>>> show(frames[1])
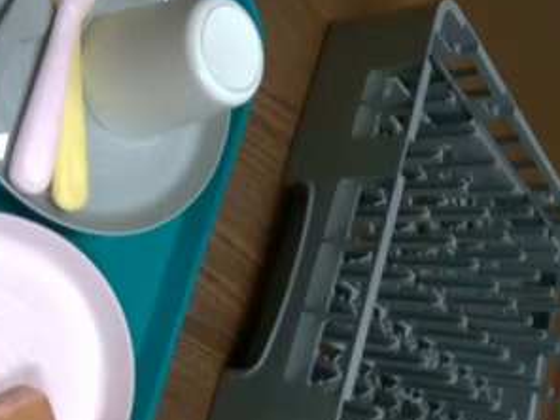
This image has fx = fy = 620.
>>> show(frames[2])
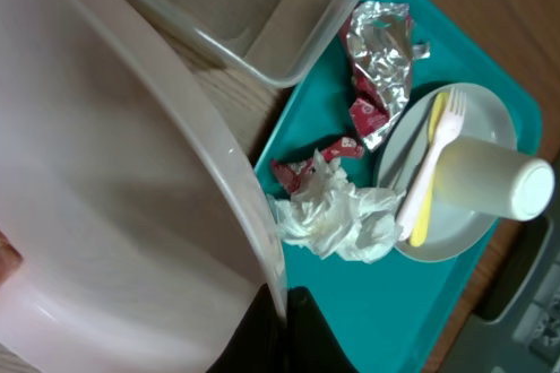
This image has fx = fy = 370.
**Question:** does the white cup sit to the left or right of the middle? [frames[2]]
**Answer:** Right

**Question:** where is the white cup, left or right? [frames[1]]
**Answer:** Left

